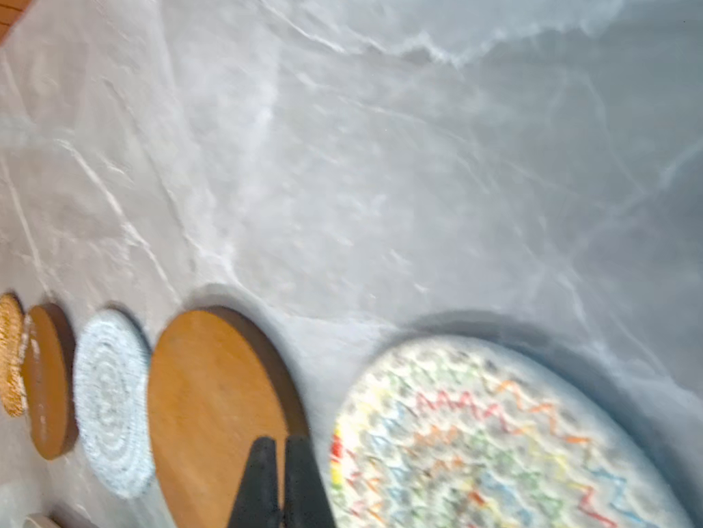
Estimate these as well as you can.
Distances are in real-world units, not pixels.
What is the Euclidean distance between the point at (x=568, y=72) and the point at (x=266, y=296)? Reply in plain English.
They're about 0.132 m apart.
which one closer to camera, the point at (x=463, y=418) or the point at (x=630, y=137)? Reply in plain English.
The closer one is the point at (x=630, y=137).
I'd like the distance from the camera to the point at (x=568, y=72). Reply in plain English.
About 0.121 m from the camera.
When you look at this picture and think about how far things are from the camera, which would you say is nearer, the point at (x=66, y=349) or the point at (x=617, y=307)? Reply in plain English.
The point at (x=617, y=307) is in front.
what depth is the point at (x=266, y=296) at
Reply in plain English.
0.196 m.
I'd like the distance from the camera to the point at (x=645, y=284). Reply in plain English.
The camera is 0.119 m from the point at (x=645, y=284).
